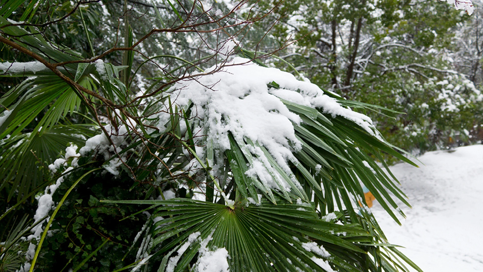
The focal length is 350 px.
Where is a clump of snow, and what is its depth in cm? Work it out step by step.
Position in the image: (256, 113)
Endpoints: (171, 90), (378, 134)
Size in the image = √((378 − 171)² + (134 − 90)²) = 212 px
Physical size ≈ 67.0 cm
Distance from the camera = focal length × physical size ÷ size in the image = 350 × 67.0 ÷ 212 = 110.6 cm
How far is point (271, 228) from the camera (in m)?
0.921
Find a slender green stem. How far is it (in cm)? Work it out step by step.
Position in the image: (53, 216)
Endpoints: (28, 271), (93, 169)
Size in the image = √((93 − 28)² + (271 − 169)²) = 121 px
Physical size ≈ 32.4 cm
Distance from the camera = focal length × physical size ÷ size in the image = 350 × 32.4 ÷ 121 = 93.7 cm
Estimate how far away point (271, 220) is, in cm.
93.6
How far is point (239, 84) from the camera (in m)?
1.139
